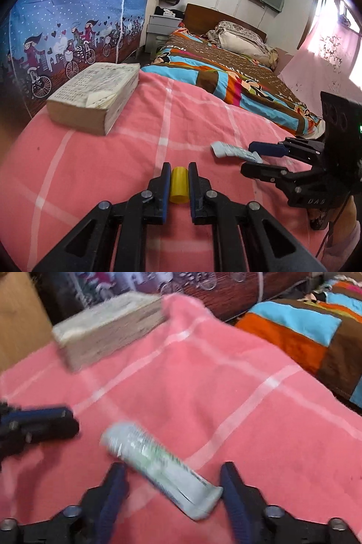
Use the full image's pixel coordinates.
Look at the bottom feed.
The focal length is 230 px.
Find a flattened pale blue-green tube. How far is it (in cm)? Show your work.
Pixel: (153, 458)
Edge pixels: (150, 482), (171, 453)
Span in the image = sqrt((171 - 150)**2 + (482 - 453)**2) = 36 px
Real span ~ 2.0 cm
Depth = focal length * real span / span in the image = 230 * 2.0 / 36 = 12.8 cm
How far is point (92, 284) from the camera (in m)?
0.586
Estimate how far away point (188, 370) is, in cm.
17.9
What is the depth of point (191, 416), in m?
0.146
